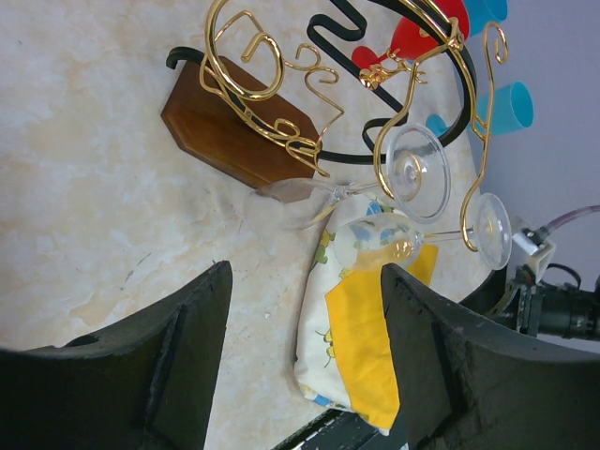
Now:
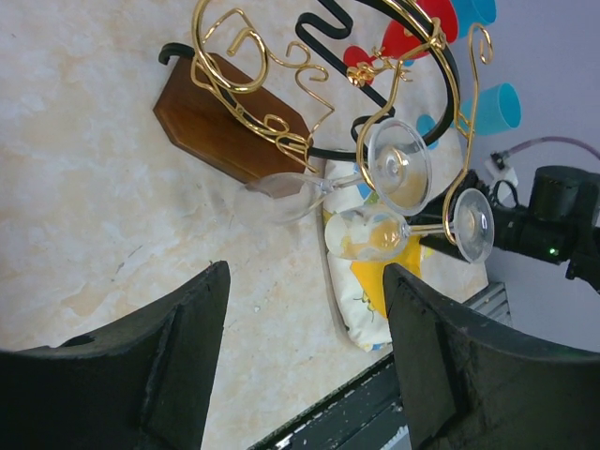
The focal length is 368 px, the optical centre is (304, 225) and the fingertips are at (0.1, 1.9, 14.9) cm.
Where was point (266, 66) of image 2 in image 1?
[281, 72]
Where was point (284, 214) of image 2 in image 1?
[294, 220]
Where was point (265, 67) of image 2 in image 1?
[280, 73]
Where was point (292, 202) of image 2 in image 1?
[303, 207]
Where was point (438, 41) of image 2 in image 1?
[456, 42]
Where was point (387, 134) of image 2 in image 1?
[405, 139]
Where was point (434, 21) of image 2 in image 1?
[452, 21]
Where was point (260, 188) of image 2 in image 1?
[270, 194]
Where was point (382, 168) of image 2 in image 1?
[400, 174]
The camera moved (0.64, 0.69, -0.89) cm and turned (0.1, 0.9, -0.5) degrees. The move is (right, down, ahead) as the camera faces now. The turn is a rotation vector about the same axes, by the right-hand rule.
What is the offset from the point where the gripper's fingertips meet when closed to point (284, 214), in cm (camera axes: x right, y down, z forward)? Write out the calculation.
In image 1: (294, 220)
Lens distortion: small
Without the rotation = (294, 220) rotated by (-0.1, -0.9, 0.5) degrees = (288, 221)
Shift in y = 221 - 214 = 7 px, too small to triangulate
Depth: about 36.9 cm
Right of the camera = (x - centre x) * depth / focal length = (284 - 304) * 36.9 / 368 = -2.0 cm
Down from the camera = (y - centre y) * depth / focal length = (214 - 225) * 36.9 / 368 = -1.1 cm
From the fingertips = (right, down, depth) - fingertips = (-2.0, -1.1, 36.9) - (0.1, 1.9, 14.9) = (-2.1, -3.0, 22.0) cm
Between the fingers? no
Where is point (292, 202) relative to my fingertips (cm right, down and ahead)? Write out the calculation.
In image 1: (303, 207)
Lens distortion: small
Without the rotation = (303, 207) rotated by (-0.1, -0.9, 0.5) degrees = (297, 208)
Shift in y = 208 - 202 = 6 px, too small to triangulate
Depth: about 35.5 cm
Right of the camera = (x - centre x) * depth / focal length = (292 - 304) * 35.5 / 368 = -1.2 cm
Down from the camera = (y - centre y) * depth / focal length = (202 - 225) * 35.5 / 368 = -2.2 cm
From the fingertips = (right, down, depth) - fingertips = (-1.2, -2.2, 35.5) - (0.1, 1.9, 14.9) = (-1.3, -4.1, 20.6) cm
Between the fingers? no
